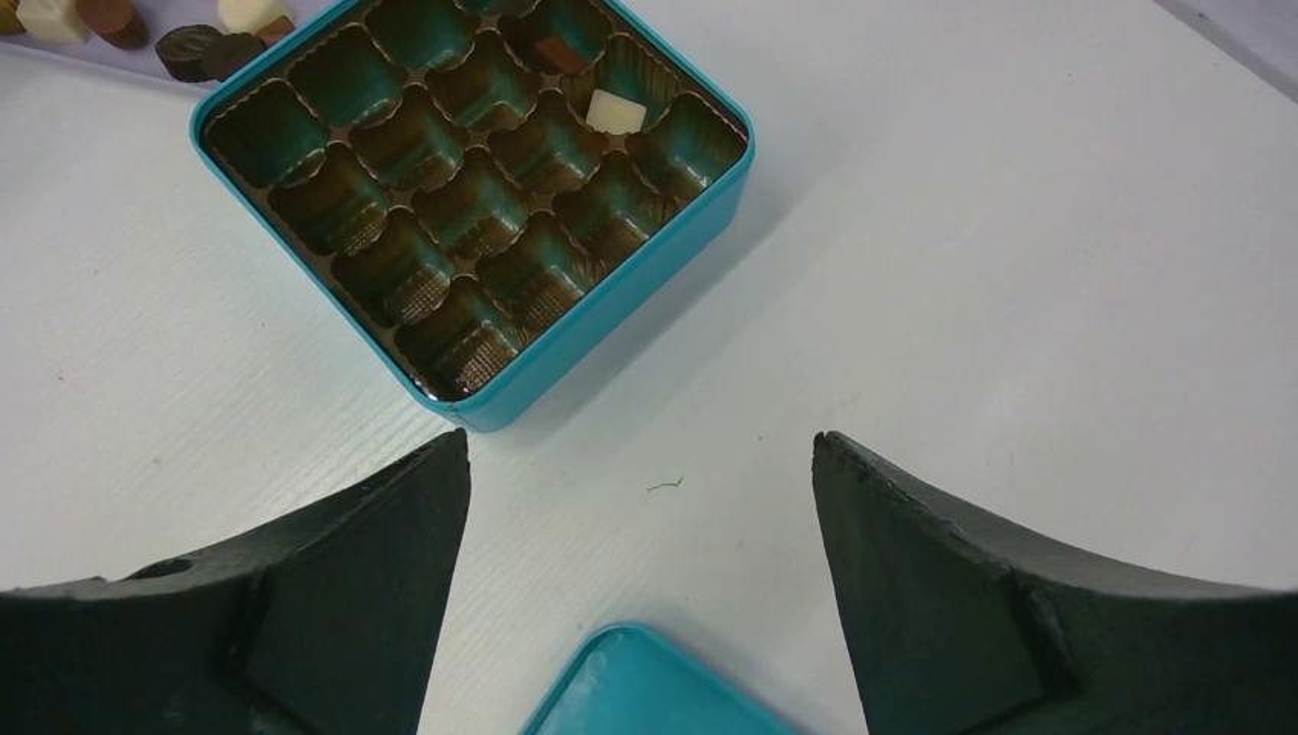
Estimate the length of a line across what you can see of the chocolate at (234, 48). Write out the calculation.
True size: about 2.9 cm
Endpoints: (204, 71), (252, 36)
Apparent size = sqrt((252 - 204)^2 + (71 - 36)^2) = 59 px
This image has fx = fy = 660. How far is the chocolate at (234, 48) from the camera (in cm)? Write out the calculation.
Distance from the camera = focal length * true size / apparent size = 660 * 2.9 / 59 = 32.4 cm
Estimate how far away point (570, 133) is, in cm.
31.7
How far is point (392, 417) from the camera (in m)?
0.31
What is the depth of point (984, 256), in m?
0.34
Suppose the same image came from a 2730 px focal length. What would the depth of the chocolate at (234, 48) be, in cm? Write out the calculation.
Distance from the camera = focal length * true size / apparent size = 2730 * 2.9 / 59 = 134.2 cm
